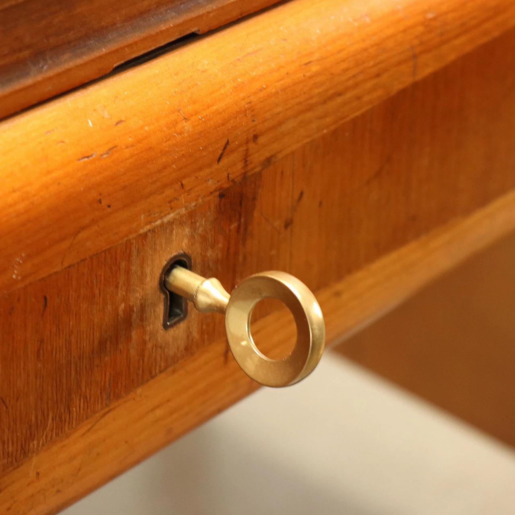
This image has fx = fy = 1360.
need width of the brass key at <241, 320>
2.3 centimetres
The length of the keyhole at <171, 297> is what?
1.9 centimetres
Camera distance of the brass key at <241, 320>?
32.2 centimetres
